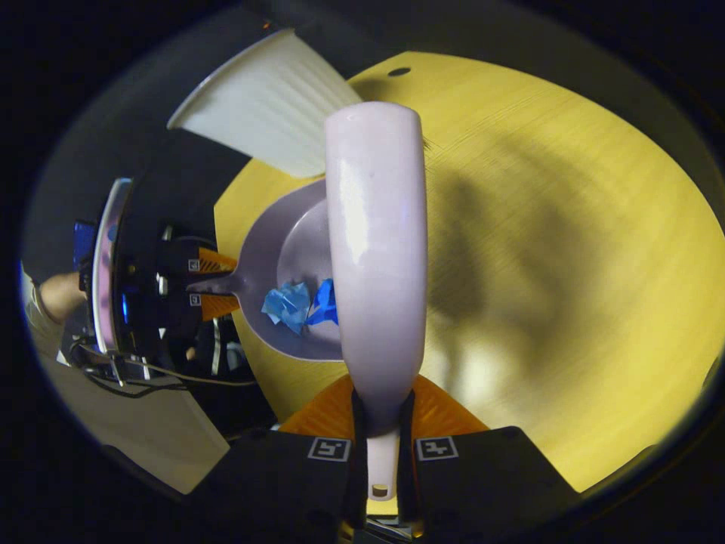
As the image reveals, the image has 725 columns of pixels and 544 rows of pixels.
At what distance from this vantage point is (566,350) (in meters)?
0.157

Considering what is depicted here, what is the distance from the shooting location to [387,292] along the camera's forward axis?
3.46 inches

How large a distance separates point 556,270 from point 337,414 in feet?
0.713

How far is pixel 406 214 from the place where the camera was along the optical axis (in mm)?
84

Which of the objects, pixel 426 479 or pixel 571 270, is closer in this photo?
pixel 426 479

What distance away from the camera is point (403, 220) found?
0.084m

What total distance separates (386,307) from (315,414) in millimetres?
62

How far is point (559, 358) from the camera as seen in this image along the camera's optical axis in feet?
0.522

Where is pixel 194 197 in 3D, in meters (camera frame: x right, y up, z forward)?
(-0.725, 0.388, 0.856)

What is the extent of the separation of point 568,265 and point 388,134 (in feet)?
0.664

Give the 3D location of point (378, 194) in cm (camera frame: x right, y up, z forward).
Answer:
(0.5, 3.0, 8.1)

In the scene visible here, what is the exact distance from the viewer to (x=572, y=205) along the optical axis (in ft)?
0.547

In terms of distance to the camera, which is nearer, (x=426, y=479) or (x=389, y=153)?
(x=426, y=479)

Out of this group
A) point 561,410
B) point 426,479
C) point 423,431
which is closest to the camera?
point 426,479

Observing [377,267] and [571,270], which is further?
[571,270]

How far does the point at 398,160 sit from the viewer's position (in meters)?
0.080

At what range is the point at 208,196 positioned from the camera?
2.916 feet

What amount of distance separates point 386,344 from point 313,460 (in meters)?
0.056

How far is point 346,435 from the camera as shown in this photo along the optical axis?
7.5 cm

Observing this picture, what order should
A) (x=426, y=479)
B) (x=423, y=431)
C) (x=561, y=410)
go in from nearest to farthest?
(x=426, y=479)
(x=423, y=431)
(x=561, y=410)

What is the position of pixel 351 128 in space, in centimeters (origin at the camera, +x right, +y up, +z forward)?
(-0.4, 6.1, 7.9)

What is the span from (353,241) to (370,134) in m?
0.046

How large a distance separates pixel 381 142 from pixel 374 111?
0.018 meters
